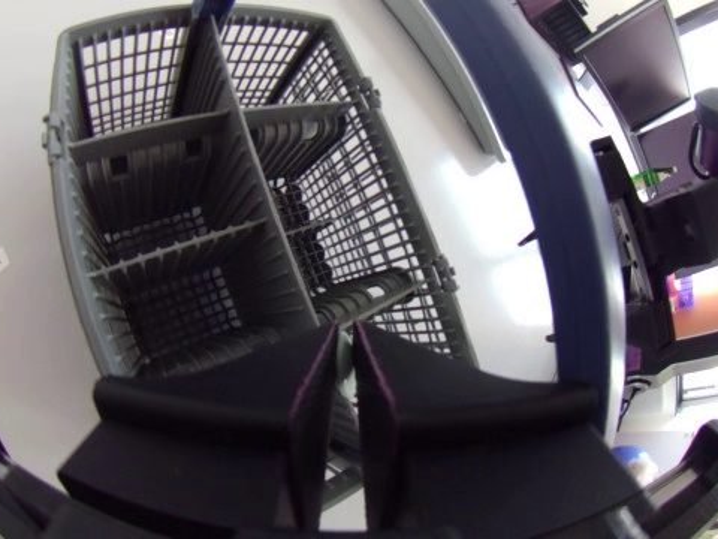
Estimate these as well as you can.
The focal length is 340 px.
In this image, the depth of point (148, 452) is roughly 1.3 inches.
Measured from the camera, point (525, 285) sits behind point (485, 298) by 2.3 inches.
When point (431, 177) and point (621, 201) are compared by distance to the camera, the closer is point (621, 201).
